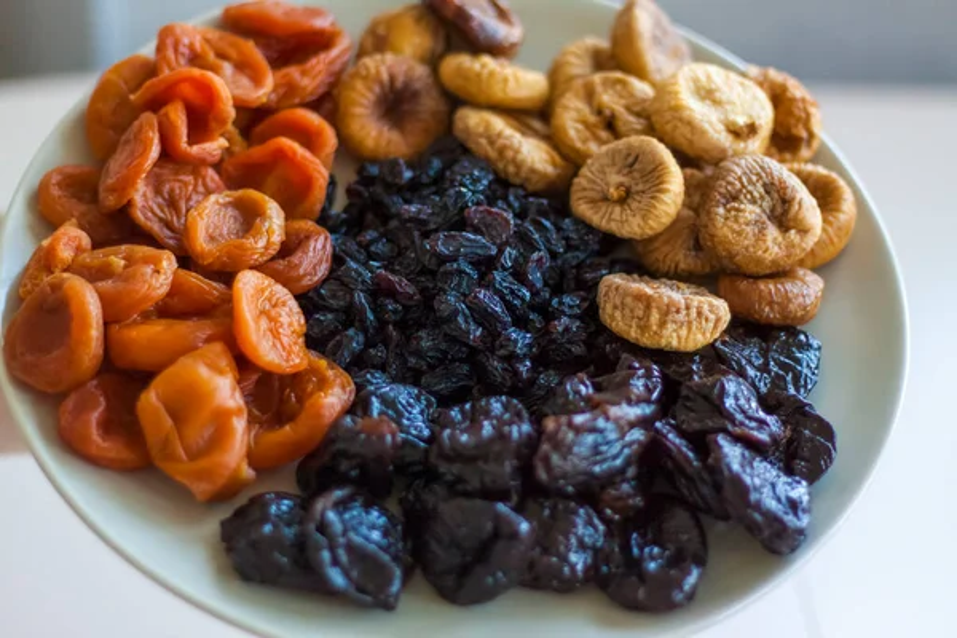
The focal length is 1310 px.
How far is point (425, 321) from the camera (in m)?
0.43
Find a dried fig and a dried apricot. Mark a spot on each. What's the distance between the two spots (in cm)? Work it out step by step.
Dried fig: pixel (661, 311), depth ≈ 40.7 cm
Dried apricot: pixel (198, 423), depth ≈ 38.0 cm
Offset across the image ≈ 14.1 cm
Depth offset = 40.7 − 38.0 = 2.7 cm
Straight-line distance = √(offset across the image² + depth offset²) = √(14.1² + 2.7²) = 14.4 cm
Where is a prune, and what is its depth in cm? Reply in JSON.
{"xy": [356, 547], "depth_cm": 36.6}
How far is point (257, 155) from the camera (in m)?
0.45
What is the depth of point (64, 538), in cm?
44.2
